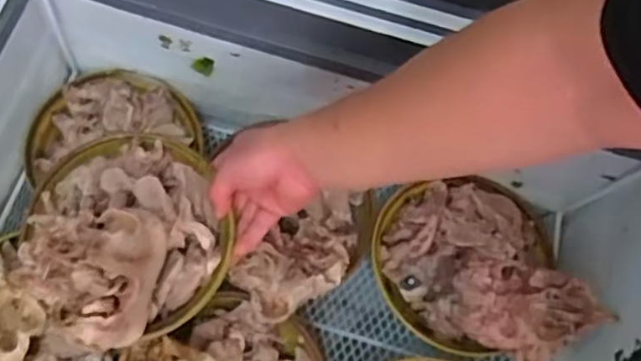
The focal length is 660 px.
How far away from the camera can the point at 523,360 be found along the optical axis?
67.2 centimetres

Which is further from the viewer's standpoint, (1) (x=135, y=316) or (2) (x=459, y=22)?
(2) (x=459, y=22)

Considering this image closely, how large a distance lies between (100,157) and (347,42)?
262 mm

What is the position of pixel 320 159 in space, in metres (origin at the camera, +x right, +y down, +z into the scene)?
(-0.001, -0.017, 0.537)

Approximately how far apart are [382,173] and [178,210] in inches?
8.04

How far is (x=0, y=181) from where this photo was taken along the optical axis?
2.239ft

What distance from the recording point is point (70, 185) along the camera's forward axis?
59.9 centimetres

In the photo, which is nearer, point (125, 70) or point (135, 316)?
point (135, 316)

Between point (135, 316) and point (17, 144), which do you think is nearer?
point (135, 316)

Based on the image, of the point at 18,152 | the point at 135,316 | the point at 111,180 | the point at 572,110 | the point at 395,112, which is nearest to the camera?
the point at 572,110

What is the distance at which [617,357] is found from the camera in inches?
24.95

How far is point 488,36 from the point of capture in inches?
16.63

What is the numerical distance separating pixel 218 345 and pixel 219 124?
275mm

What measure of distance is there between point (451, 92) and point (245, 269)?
293 mm

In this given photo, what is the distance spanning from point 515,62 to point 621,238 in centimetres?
33.1

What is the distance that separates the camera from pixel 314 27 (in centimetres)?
60.8

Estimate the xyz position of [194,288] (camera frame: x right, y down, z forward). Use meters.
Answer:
(-0.116, 0.099, 0.601)

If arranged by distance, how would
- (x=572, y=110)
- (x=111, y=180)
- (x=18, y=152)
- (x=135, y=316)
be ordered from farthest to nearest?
1. (x=18, y=152)
2. (x=111, y=180)
3. (x=135, y=316)
4. (x=572, y=110)

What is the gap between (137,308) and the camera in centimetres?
52.9

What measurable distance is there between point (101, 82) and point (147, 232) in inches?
10.36

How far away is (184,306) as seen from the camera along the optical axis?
0.597 meters

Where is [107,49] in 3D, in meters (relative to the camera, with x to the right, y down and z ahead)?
(-0.238, -0.146, 0.708)

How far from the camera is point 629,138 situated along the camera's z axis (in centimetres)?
40.8
